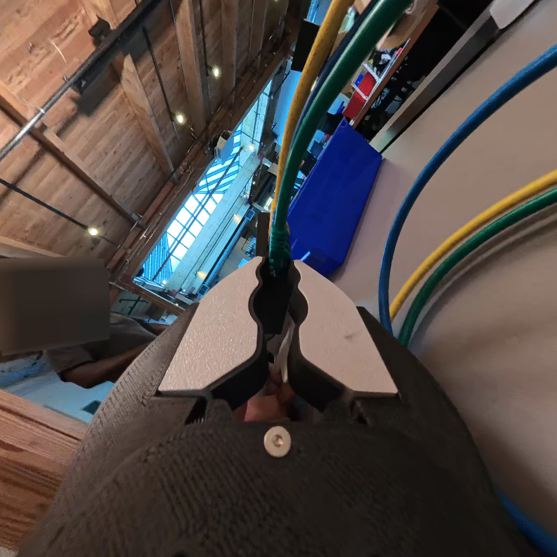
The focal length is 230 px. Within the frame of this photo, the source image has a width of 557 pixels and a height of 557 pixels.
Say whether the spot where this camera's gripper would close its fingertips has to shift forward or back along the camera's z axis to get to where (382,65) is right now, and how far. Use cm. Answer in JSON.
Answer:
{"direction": "forward", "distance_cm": 164.2}

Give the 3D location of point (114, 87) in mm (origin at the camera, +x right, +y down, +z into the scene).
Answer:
(-2102, -2443, 2989)

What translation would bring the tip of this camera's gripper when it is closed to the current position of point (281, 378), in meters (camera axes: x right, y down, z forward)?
(0.002, 0.102, 0.075)

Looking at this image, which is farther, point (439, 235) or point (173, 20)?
point (173, 20)

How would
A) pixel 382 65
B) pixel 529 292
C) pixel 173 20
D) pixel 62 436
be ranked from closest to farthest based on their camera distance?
pixel 529 292 → pixel 62 436 → pixel 382 65 → pixel 173 20

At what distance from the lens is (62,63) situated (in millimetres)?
2347

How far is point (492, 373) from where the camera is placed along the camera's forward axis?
3.96 inches

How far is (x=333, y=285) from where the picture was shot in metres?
0.11

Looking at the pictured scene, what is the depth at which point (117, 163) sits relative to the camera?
3768mm

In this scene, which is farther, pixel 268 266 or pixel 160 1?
pixel 160 1

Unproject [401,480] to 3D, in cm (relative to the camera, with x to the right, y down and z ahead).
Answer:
(2.4, 3.9, 4.5)

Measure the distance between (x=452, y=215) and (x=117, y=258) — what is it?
5917mm

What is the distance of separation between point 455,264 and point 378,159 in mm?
362

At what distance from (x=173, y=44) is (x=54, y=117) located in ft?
7.09

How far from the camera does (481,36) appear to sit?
318 millimetres

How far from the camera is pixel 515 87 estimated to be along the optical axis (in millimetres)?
83

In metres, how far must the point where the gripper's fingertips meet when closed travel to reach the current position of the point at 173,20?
4.95

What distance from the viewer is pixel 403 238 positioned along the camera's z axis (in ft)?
0.73

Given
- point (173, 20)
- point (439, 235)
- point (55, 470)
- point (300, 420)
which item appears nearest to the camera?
point (439, 235)

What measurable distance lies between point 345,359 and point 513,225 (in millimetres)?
132

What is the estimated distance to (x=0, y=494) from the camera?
0.51 metres

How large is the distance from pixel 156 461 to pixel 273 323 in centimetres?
11.3

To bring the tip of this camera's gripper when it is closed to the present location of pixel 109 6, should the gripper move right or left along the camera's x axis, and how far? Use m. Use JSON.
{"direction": "left", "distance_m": 1.577}

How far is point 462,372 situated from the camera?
0.11 metres

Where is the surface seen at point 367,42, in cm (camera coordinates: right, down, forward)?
(2.3, -6.1, 6.1)

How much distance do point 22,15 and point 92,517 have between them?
3563mm

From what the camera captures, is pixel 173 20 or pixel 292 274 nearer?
pixel 292 274
